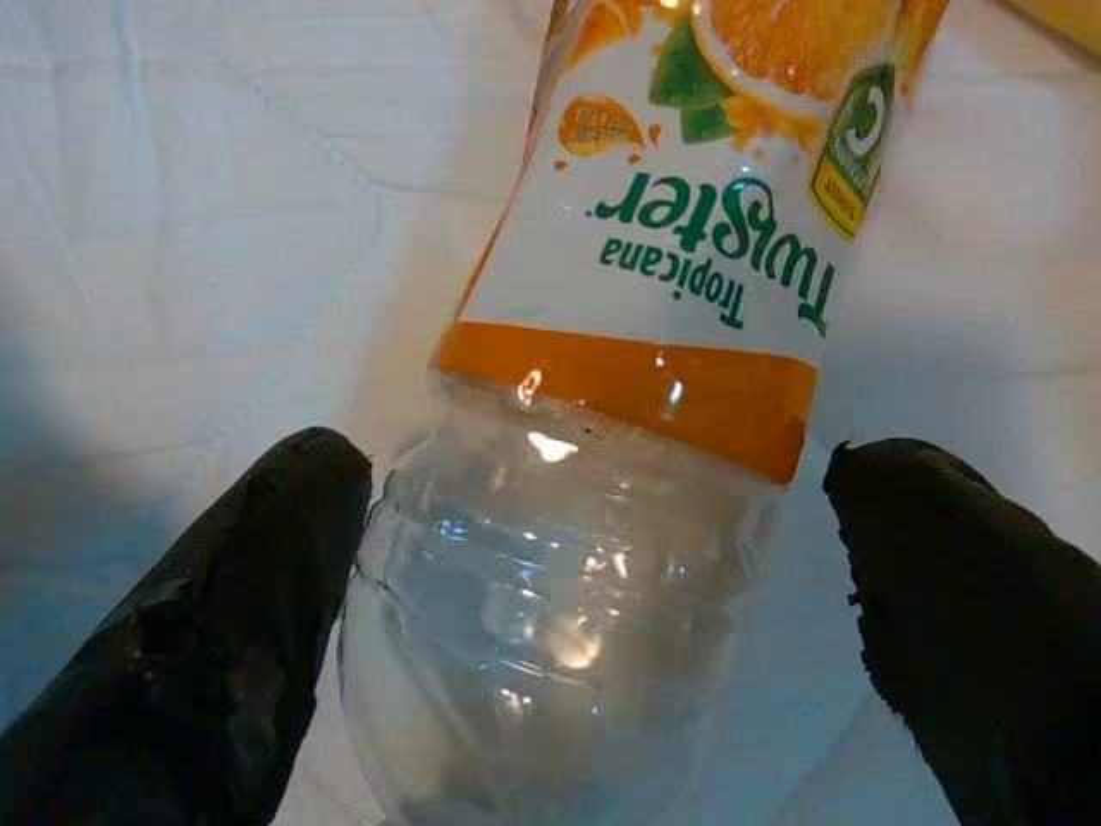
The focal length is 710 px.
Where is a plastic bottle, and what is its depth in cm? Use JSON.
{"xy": [544, 632], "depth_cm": 9.1}
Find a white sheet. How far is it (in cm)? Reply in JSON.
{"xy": [253, 188], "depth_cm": 14.0}
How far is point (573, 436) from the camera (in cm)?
8.9
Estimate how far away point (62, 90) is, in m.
0.146
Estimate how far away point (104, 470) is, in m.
0.129
